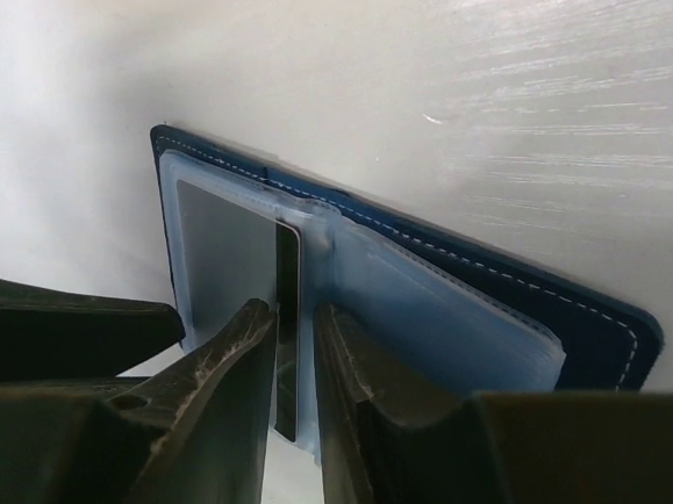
nearest to cam (the point at (47, 132)|the point at (323, 344)): The point at (323, 344).
the point at (611, 69)/the point at (55, 362) farther from lens: The point at (55, 362).
camera range to the point at (642, 224): 3.7 inches.
the point at (381, 5) depth from viewpoint: 4.3 inches.
estimated depth of the point at (152, 123): 7.1 inches.
Euclidean the point at (611, 69)–the point at (381, 5): 1.9 inches.
true distance the point at (642, 224) to the point at (47, 132): 10.2 inches.
